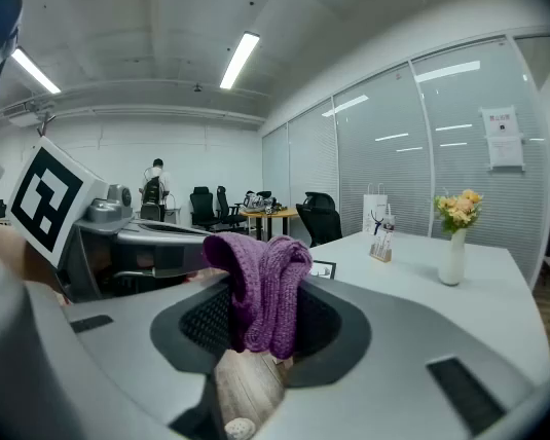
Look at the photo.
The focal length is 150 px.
The estimated depth of the purple knitted cloth @ (263,286) from the camera is 0.09 meters.
The camera sees the point at (185,182) at a depth of 3.17 meters.
From the point at (185,182) to the purple knitted cloth @ (263,286) it is 3.81 meters.
The distance separating the point at (240,84) and the point at (197,185) is roughly 2.60 meters.
The distance from the camera to the point at (197,185) comes out to 3.31 meters.
Of the two, the point at (131,135) and the point at (328,85), the farther is the point at (131,135).
The depth of the point at (177,141) is 2.90 meters.
